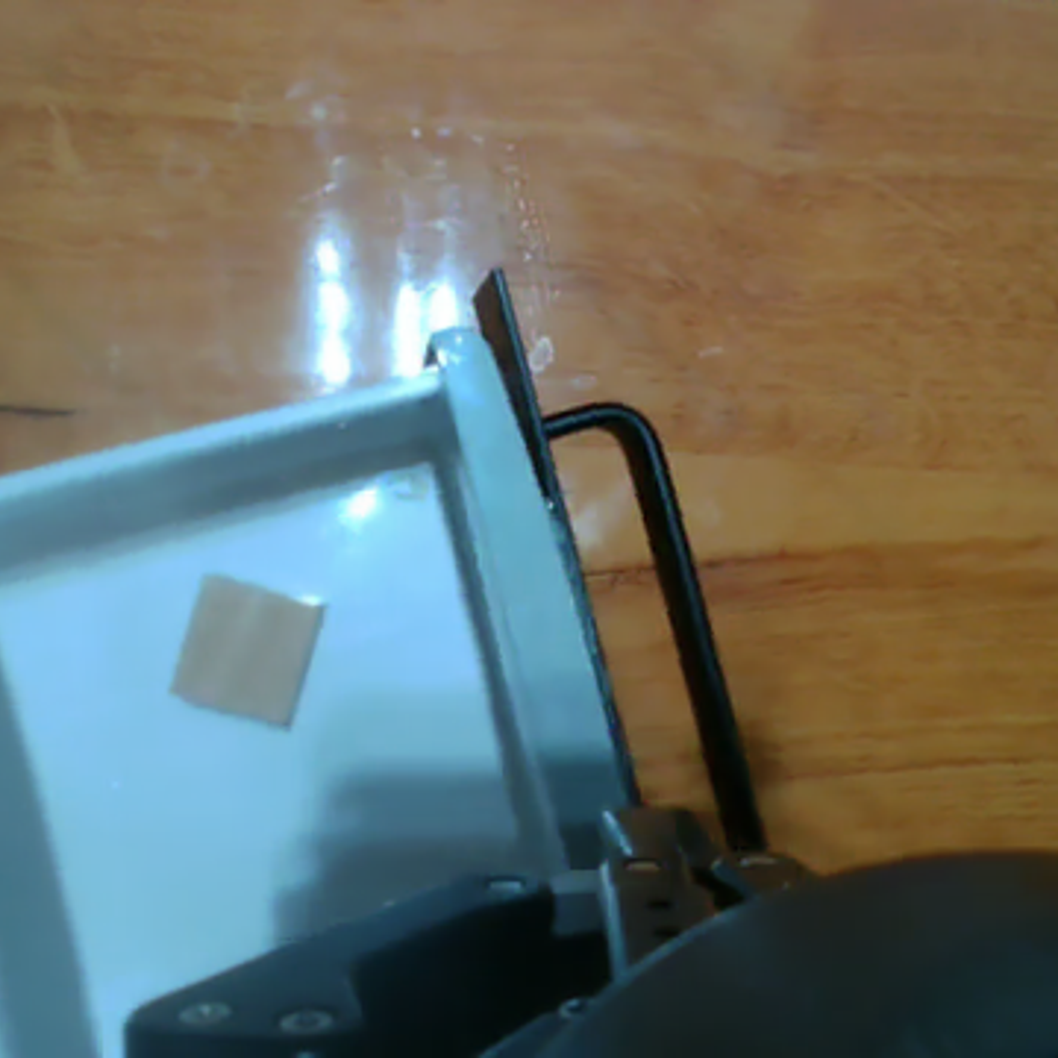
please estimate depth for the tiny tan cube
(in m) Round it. 0.32 m
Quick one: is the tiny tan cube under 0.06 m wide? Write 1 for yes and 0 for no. 1
